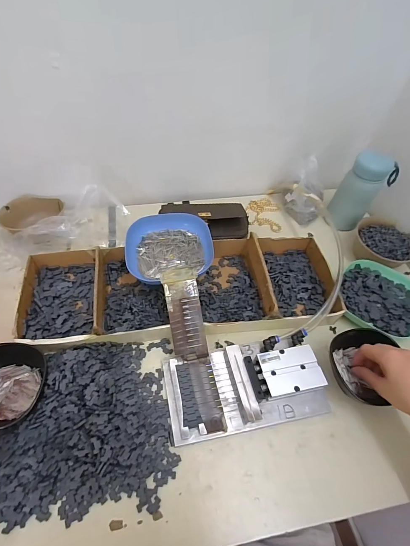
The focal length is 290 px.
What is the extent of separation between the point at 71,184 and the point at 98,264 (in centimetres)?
27.2

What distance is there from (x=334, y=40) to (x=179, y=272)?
22.52 inches

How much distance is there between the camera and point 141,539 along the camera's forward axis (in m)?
0.298

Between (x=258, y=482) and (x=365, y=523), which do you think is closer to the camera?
(x=258, y=482)

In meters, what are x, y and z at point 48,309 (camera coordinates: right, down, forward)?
(-0.251, 0.061, 0.447)

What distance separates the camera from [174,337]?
414 mm

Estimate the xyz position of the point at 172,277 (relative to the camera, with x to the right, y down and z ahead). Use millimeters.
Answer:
(-49, 9, 432)

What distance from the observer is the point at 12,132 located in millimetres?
573

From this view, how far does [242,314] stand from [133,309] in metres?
0.178

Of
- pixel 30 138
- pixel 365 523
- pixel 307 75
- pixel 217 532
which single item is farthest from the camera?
pixel 365 523

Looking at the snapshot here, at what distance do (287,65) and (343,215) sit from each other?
0.359m

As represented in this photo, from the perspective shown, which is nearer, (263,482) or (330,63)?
(263,482)

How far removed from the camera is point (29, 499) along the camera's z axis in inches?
11.94

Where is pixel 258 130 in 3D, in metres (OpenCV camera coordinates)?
(0.130, -0.346, 0.745)

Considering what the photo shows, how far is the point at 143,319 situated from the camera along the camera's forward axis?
17.88 inches

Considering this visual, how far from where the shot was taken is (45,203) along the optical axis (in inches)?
22.05

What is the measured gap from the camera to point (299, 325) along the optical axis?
44.2cm

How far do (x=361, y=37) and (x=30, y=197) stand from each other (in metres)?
0.696

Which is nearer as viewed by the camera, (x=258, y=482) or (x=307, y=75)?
(x=258, y=482)

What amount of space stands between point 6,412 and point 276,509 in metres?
0.359

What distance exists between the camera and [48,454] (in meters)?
0.326

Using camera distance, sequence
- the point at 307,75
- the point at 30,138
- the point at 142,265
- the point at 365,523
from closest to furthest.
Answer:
the point at 142,265 → the point at 30,138 → the point at 307,75 → the point at 365,523

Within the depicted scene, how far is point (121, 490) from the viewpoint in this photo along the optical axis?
322mm
